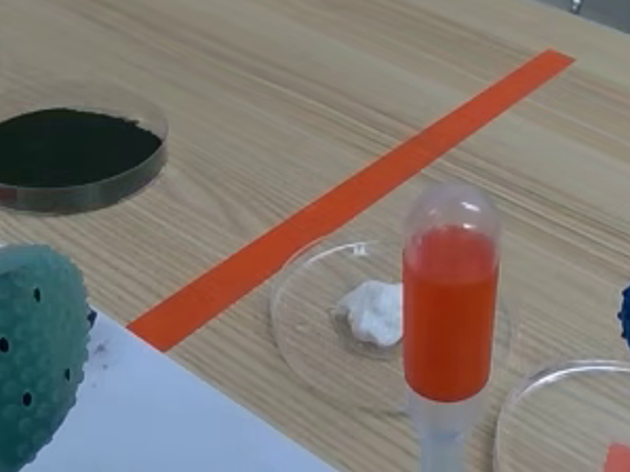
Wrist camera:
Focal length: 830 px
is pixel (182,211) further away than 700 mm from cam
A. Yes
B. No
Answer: B
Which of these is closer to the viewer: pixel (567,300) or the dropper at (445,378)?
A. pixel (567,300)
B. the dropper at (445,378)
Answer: B
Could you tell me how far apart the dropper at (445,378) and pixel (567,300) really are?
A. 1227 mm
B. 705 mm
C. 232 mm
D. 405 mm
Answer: C
